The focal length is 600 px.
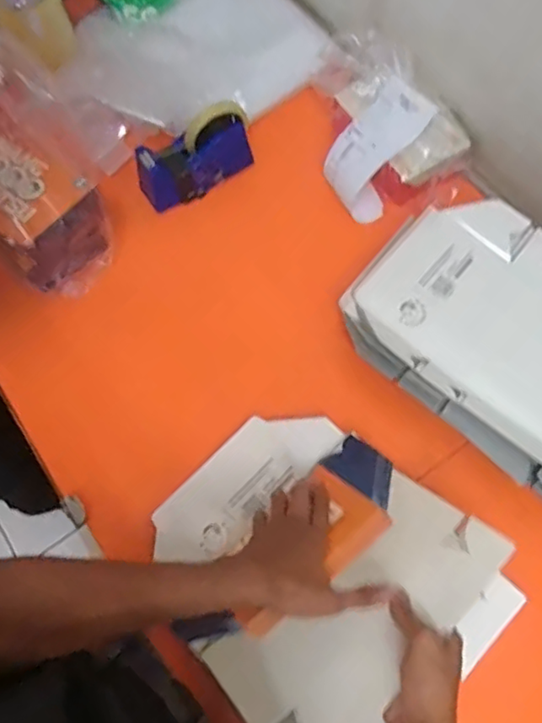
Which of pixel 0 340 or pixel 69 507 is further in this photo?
pixel 0 340

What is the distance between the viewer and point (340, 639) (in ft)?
1.880

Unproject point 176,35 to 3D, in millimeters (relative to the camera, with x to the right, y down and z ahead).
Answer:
(-151, -521, 947)

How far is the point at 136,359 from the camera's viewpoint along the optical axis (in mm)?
917

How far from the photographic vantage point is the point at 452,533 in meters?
0.609

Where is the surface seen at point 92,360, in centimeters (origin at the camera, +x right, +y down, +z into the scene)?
(-26.5, -0.2, 88.4)

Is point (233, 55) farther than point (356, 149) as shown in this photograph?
Yes

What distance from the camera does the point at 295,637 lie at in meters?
0.591

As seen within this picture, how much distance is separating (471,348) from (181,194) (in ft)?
1.441

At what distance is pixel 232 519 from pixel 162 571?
211 millimetres

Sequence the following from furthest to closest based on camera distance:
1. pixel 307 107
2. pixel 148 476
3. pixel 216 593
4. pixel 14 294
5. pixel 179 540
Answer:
pixel 148 476
pixel 307 107
pixel 14 294
pixel 179 540
pixel 216 593

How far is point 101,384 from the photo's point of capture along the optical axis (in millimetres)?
914

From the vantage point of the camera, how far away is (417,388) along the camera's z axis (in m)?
0.702

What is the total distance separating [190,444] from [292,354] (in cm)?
23.2

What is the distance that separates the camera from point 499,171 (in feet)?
2.767

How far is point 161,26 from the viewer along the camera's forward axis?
0.949 meters

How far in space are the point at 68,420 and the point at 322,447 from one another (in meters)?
0.431

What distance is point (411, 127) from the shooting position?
78.6cm

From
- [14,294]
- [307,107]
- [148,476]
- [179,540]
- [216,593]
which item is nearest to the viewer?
[216,593]

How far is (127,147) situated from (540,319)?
614mm

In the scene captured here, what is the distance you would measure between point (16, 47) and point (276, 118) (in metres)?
0.387

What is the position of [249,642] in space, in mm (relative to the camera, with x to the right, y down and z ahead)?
(-21, 277, 598)

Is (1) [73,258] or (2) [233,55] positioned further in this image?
(2) [233,55]
